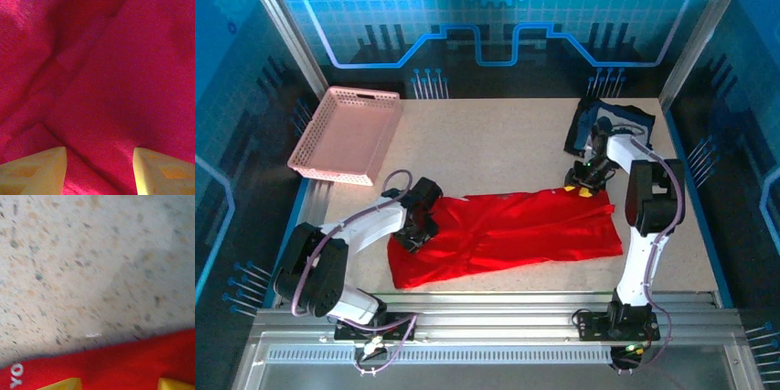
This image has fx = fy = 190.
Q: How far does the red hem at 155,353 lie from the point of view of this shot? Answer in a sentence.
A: I'd estimate 8.3 cm.
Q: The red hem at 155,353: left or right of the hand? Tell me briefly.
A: From what I can see, right.
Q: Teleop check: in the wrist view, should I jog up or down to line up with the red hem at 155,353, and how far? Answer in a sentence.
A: Move 2.1 cm up.
